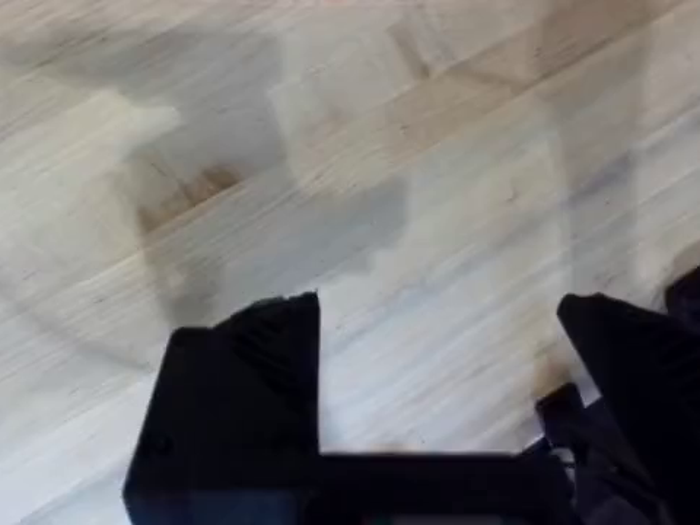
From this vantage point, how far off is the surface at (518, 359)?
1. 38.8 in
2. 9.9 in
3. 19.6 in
3
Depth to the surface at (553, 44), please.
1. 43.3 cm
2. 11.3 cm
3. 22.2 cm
1
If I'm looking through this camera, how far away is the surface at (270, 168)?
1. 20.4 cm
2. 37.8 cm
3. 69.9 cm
2
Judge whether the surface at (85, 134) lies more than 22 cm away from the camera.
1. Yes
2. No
1
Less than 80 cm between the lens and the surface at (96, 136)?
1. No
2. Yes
2
